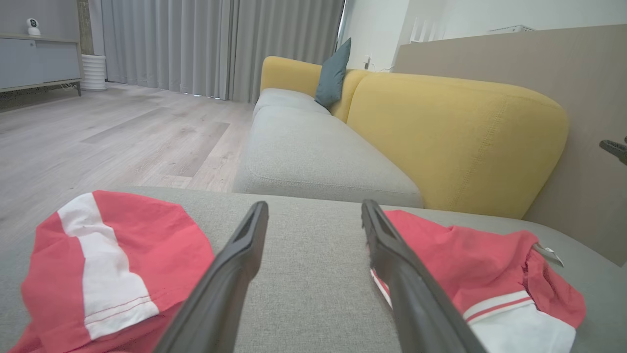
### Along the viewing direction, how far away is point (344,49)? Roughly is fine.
177cm

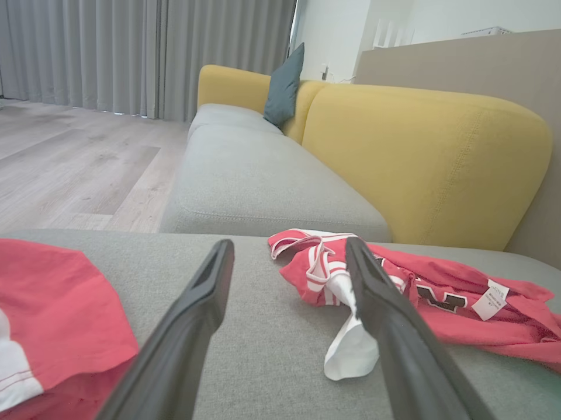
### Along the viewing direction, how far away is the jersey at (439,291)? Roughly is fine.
32cm

